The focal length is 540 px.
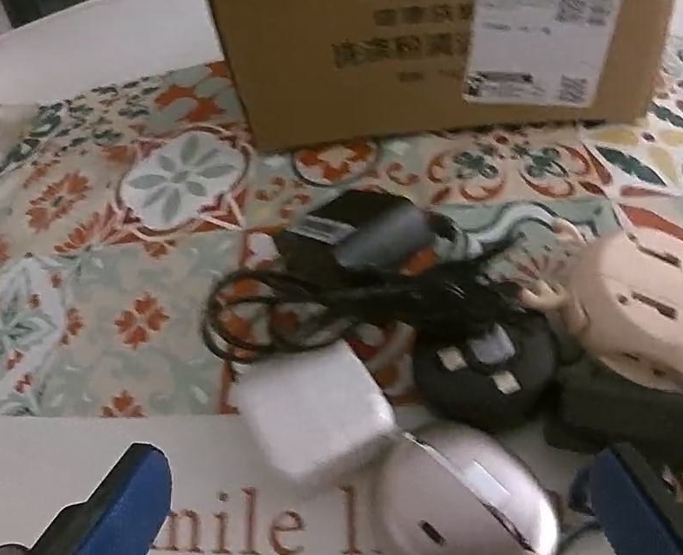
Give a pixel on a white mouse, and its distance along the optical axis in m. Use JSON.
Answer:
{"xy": [465, 519], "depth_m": 0.139}

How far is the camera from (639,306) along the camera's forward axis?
16.4cm

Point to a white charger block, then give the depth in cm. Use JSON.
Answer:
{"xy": [318, 414], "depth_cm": 16.8}

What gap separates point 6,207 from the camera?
32.6cm

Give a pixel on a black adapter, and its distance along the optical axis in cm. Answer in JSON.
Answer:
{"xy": [639, 414], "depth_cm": 15.0}

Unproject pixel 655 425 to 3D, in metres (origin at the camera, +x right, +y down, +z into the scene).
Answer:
(0.101, 0.047, 0.147)

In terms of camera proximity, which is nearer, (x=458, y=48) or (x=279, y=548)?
(x=279, y=548)

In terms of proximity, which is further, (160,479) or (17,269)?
(17,269)

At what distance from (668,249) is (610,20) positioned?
126 millimetres

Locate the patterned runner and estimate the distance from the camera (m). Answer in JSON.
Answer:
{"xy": [83, 267], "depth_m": 0.272}

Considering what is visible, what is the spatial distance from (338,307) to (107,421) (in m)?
0.116

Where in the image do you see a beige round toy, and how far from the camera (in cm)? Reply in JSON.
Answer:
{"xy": [656, 310], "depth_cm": 16.3}

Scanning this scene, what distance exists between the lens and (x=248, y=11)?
8.90 inches

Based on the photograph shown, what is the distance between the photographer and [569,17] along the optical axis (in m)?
0.223

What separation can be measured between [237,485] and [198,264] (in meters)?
0.114

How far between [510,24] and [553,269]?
12.0 cm

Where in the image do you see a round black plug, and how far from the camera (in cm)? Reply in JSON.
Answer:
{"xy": [487, 371], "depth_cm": 17.1}

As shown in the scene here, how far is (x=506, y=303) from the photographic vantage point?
183 mm

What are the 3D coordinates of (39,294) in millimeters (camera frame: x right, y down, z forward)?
(-170, 8, 266)

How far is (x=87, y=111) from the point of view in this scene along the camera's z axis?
386mm

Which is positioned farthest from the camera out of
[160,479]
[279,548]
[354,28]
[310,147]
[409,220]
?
[310,147]

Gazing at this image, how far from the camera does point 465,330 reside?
0.180 m

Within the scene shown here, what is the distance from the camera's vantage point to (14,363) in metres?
0.238
